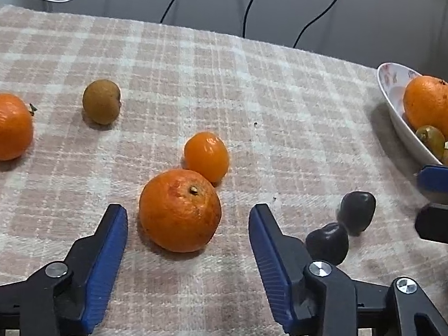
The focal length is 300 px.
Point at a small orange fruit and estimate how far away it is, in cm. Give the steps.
Position in the image: (179, 202)
Edge pixels: (142, 191), (216, 228)
Size in pixels = √((216 − 142)² + (228 − 191)²) = 83 px
Actual size ≈ 3.6 cm
Depth = focal length × actual size ÷ size in pixels = 300 × 3.6 ÷ 83 = 13.0 cm
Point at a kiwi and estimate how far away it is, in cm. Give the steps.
Position in the image: (102, 93)
Edge pixels: (101, 79), (101, 124)
Size in pixels = 124 − 79 = 45 px
Actual size ≈ 2.7 cm
Depth = focal length × actual size ÷ size in pixels = 300 × 2.7 ÷ 45 = 18.0 cm
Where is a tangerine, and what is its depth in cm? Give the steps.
Position in the image: (207, 155)
Edge pixels: (186, 141), (228, 168)
Size in pixels = √((228 − 186)² + (168 − 141)²) = 50 px
Actual size ≈ 2.7 cm
Depth = focal length × actual size ÷ size in pixels = 300 × 2.7 ÷ 50 = 16.2 cm
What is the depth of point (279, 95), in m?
0.242
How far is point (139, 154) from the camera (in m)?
0.173
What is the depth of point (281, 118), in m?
0.221
